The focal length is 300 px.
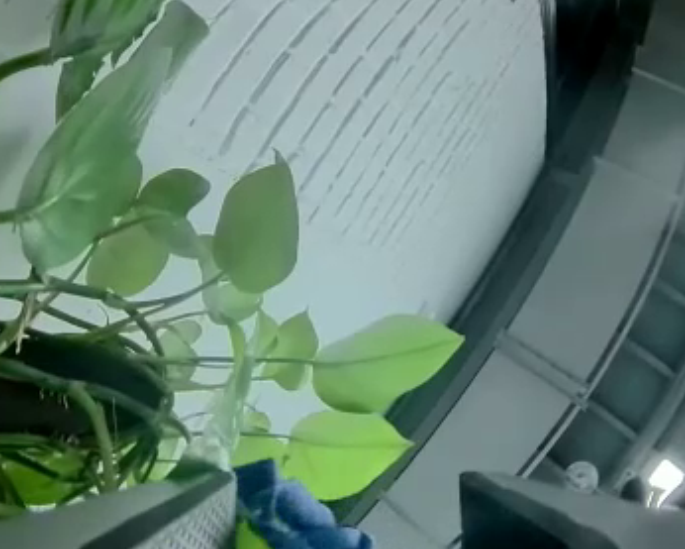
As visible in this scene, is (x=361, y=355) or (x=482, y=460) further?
(x=482, y=460)

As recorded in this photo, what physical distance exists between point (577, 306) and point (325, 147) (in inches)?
66.41

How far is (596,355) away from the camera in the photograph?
1.342m

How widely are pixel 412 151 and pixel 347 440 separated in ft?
2.797

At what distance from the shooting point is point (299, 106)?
1.897 ft

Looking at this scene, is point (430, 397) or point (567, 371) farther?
point (430, 397)

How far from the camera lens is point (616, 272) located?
140.8cm

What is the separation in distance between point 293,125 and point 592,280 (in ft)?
5.994

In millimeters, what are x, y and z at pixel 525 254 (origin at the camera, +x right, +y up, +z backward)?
(1359, 187, -2041)

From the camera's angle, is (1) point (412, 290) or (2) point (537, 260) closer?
(1) point (412, 290)

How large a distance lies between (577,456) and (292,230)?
235.1 centimetres

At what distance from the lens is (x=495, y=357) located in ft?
5.359

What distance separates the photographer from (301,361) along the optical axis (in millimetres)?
318

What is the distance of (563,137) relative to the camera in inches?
81.09

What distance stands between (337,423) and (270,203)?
0.773 ft

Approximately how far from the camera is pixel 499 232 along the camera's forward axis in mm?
1974

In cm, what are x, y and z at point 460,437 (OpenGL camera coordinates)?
(73.7, -98.8, -158.7)

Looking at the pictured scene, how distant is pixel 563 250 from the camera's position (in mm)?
1606

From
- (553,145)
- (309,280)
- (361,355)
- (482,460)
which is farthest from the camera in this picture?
(553,145)

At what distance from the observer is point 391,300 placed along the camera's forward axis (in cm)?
123.9

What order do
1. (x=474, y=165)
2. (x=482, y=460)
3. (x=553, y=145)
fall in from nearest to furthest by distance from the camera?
(x=474, y=165)
(x=482, y=460)
(x=553, y=145)

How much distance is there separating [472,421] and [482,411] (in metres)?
0.089

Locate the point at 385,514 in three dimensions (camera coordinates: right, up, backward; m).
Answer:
(0.294, -1.656, -1.650)
